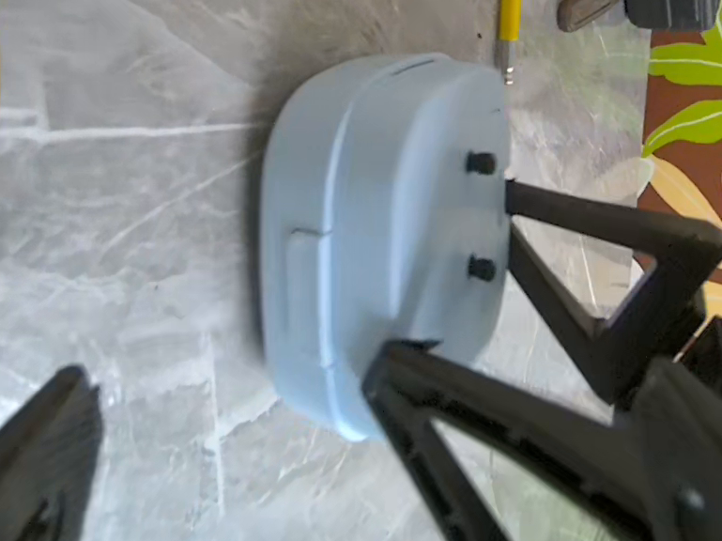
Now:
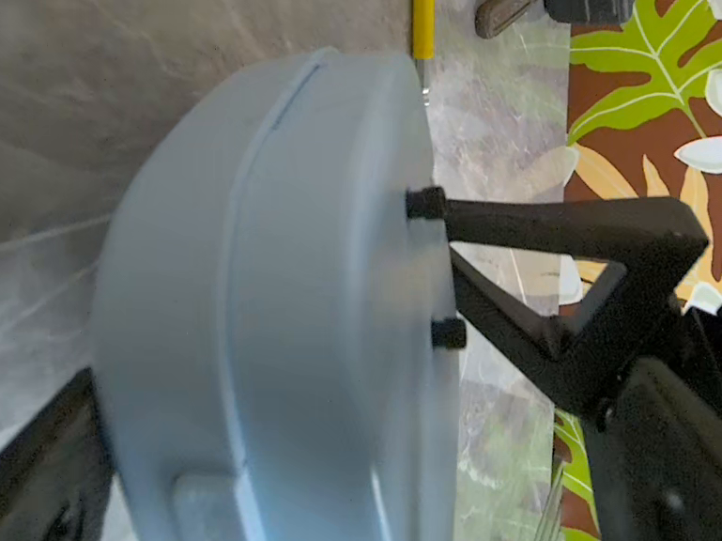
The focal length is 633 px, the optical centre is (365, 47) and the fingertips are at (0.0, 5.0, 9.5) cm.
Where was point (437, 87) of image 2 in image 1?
[520, 75]
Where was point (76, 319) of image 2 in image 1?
[231, 201]
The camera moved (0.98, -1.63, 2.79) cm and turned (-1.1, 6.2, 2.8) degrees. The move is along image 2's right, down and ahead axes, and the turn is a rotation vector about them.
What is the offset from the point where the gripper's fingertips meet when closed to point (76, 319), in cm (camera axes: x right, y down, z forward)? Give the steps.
Match in image 1: (231, 201)
Lens distortion: small
Without the rotation = (231, 201) rotated by (1.1, -6.2, -2.8) degrees = (166, 201)
Shift in y = 201 − 319 = -118 px
Pixels from centre = 201 − 47 = 154 px
Depth = (focal length × move down − pixels from centre × move ahead) / shift = (633 × (-1.63) − 154 × 2.79) / (-118) = (-1031.79 − 429.66) / (-118) = -1461.45 / (-118) = 12.4 cm
Right of the camera ≈ -5.7 cm
Down from the camera ≈ 5.0 cm
Offset = (right, down, depth) − fingertips = (-5.7, 5.0, 12.4) − (0.0, 5.0, 9.5) = (-5.7, 0.0, 2.9) cm
Between the fingers? no
